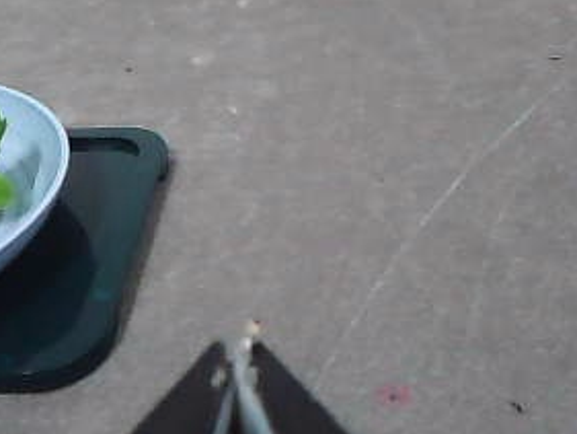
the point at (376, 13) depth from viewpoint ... 21.7 in
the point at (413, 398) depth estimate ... 11.6 in
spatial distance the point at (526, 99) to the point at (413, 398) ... 8.2 in
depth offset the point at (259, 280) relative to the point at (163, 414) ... 9.6 in
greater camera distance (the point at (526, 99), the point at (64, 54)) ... the point at (64, 54)
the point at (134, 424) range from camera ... 11.4 in
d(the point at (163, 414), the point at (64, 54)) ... 17.8 in
